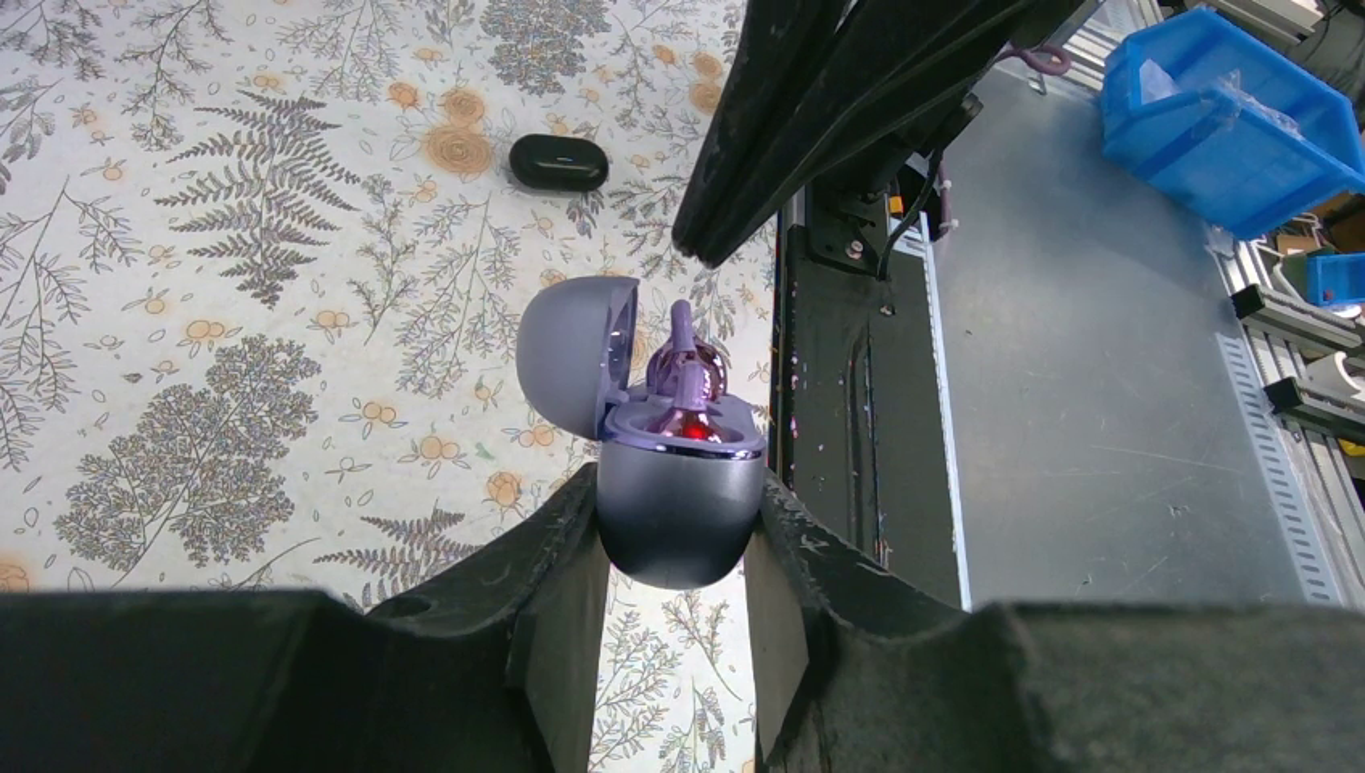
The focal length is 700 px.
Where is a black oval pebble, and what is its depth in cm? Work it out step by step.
Location: (556, 161)
Opposite edges: (509, 160), (607, 166)
Size in the image = sqrt((607 - 509)^2 + (166 - 160)^2) = 98 px
Physical size ≈ 6.5 cm
Distance from the camera = focal length * physical size / size in the image = 700 * 6.5 / 98 = 46.4 cm
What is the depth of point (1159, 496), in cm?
54.5
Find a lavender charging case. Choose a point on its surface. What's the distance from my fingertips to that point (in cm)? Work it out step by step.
Where the fingertips would meet: pixel (675, 481), depth ≈ 14.9 cm
Lavender charging case: pixel (680, 487), depth ≈ 10.3 cm
Forward = object depth - fingertip depth = 10.3 - 14.9 = -4.6 cm
Right of the fingertips ≈ 0.1 cm
Down from the fingertips ≈ -0.5 cm
Straight-line distance = sqrt(forward^2 + right^2 + down^2) = sqrt((-4.6)^2 + 0.1^2 + (-0.5)^2) = 4.6 cm
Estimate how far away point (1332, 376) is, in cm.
69.8
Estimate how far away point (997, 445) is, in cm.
50.9
